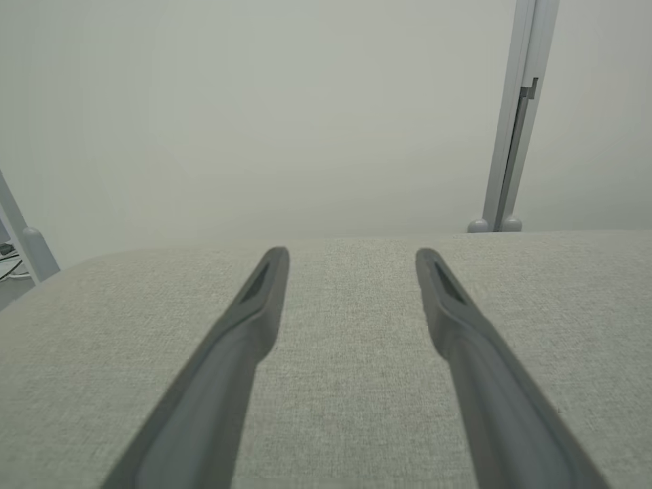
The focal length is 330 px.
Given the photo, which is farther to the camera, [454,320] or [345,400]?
[345,400]

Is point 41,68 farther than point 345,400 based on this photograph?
Yes

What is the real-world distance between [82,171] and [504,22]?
821 mm

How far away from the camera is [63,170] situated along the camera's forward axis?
2.312 ft

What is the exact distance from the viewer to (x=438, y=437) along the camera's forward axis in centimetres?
16.7

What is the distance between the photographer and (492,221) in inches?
25.78

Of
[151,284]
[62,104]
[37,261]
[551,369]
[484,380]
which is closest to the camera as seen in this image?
[484,380]

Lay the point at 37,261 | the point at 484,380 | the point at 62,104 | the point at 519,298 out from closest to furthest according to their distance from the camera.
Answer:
1. the point at 484,380
2. the point at 519,298
3. the point at 62,104
4. the point at 37,261

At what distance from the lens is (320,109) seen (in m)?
0.580

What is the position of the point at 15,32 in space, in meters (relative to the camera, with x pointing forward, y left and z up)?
(0.576, 0.527, 0.361)

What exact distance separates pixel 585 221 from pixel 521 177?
0.598 feet

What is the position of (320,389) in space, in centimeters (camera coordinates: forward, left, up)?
(20.1, 0.2, -8.6)

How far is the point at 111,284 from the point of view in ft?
1.134

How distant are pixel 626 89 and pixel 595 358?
581 millimetres

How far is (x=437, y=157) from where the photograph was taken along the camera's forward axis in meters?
0.598

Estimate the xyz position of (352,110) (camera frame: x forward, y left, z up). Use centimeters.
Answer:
(57.4, -4.7, 23.7)

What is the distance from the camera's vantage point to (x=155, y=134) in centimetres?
64.2

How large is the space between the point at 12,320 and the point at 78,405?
0.531 feet

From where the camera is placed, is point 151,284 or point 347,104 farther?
point 347,104

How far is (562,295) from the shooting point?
0.801ft

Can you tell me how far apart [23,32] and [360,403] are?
79.6cm

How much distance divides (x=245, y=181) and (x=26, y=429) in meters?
0.520

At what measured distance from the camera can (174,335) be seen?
0.260 metres
